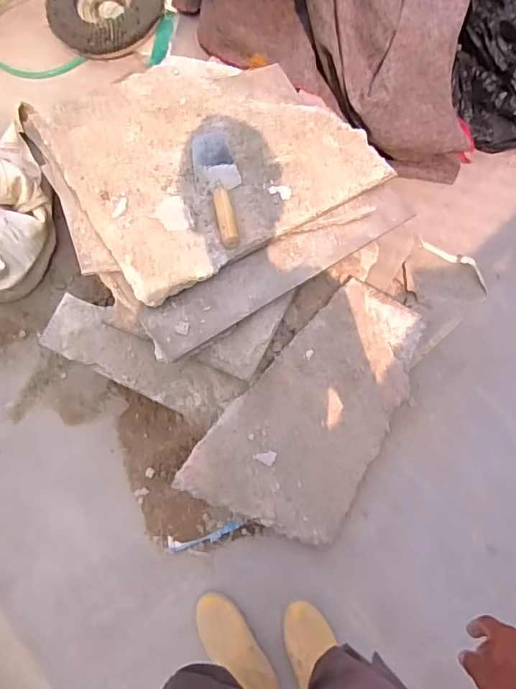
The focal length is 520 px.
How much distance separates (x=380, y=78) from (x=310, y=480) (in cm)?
95.4

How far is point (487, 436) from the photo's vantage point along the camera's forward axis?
1.290 meters

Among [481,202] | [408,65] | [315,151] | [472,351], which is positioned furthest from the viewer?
[481,202]

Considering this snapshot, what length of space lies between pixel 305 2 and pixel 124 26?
72.7 centimetres

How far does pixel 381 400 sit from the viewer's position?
1.178 m

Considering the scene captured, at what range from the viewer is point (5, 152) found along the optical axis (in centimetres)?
139.6

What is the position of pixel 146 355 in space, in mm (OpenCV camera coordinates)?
(-241, 24, 1125)

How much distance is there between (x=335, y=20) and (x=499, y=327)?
85.4 cm

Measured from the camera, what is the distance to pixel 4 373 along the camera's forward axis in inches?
52.66

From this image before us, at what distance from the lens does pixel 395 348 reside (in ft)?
3.954

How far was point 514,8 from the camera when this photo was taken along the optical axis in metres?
1.469

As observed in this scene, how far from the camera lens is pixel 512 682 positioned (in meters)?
0.508

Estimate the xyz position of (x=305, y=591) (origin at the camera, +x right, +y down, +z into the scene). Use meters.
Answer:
(0.108, 0.559, 1.173)

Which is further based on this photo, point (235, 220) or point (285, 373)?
point (285, 373)

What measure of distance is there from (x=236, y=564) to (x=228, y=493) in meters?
0.217

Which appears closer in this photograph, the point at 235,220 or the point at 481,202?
the point at 235,220

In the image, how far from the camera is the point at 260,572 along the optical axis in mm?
1194

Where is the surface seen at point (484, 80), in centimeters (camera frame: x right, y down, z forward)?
(66.4, -77.6, 152.2)

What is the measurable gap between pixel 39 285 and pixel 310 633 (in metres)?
1.092

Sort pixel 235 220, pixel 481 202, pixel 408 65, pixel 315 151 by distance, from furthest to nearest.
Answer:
pixel 481 202 → pixel 408 65 → pixel 315 151 → pixel 235 220

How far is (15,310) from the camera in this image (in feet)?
4.620

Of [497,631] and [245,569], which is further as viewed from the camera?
[245,569]

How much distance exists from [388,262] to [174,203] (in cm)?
60.1
